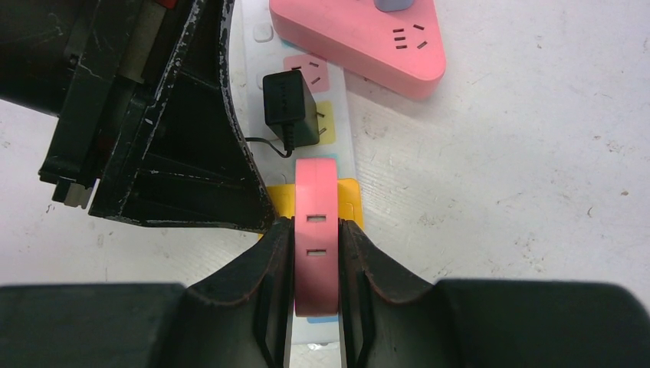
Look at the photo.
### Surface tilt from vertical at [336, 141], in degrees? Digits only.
77

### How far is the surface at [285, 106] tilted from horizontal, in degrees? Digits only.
3

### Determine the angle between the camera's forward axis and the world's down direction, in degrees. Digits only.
11

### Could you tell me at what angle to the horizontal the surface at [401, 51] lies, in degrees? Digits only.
5

